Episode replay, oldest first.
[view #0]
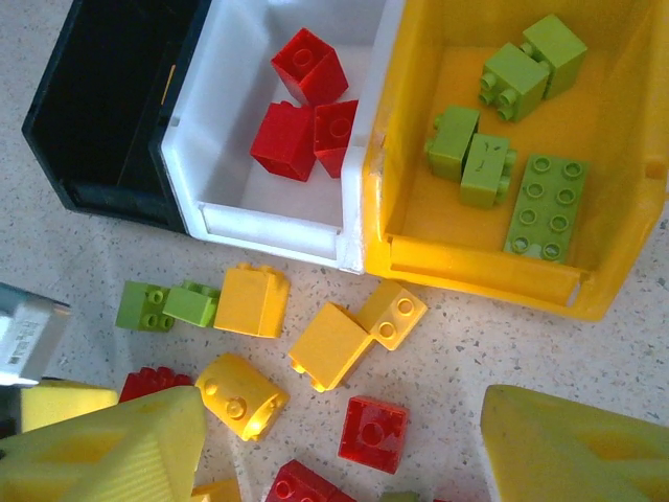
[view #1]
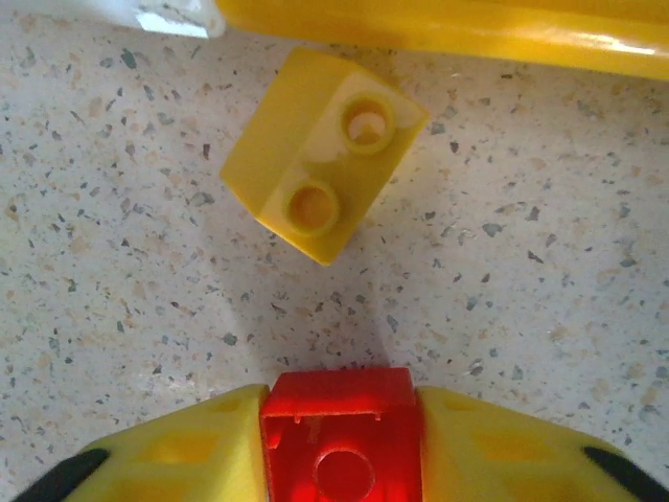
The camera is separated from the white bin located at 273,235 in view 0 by 0.245 m.
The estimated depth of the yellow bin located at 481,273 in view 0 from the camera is 0.205 m.
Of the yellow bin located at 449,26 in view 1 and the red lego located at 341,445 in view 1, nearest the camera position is the yellow bin.
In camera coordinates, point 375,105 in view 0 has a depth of 0.198 m.
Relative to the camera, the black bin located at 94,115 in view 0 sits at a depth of 0.308 m.
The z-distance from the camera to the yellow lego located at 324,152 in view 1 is 0.068 m.
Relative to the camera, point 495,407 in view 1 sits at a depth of 0.077 m.
